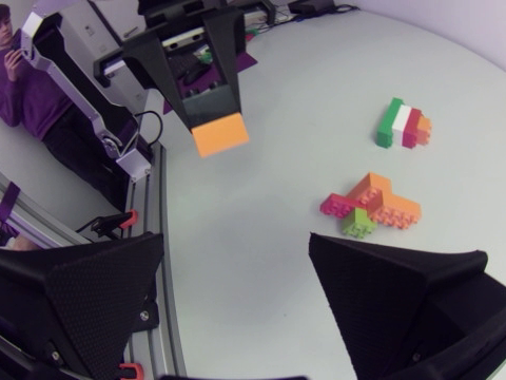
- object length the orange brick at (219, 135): 1.3in
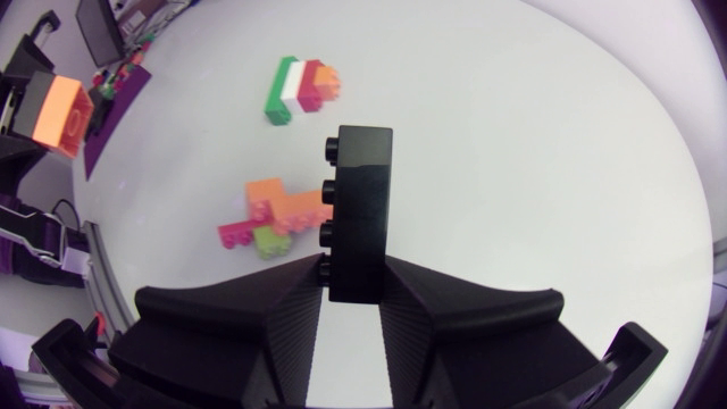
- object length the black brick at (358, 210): 2.9in
